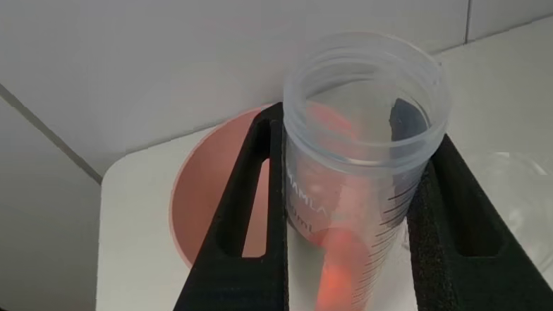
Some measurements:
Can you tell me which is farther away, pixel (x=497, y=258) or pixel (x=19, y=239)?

pixel (x=19, y=239)

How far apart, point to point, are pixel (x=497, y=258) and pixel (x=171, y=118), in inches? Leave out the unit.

15.6

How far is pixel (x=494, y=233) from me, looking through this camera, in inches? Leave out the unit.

3.1

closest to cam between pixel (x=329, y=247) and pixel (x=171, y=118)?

pixel (x=329, y=247)

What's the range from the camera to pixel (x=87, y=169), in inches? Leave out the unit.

19.2

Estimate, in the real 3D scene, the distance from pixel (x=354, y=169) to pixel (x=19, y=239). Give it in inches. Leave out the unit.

25.3

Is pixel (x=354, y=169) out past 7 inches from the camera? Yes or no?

no

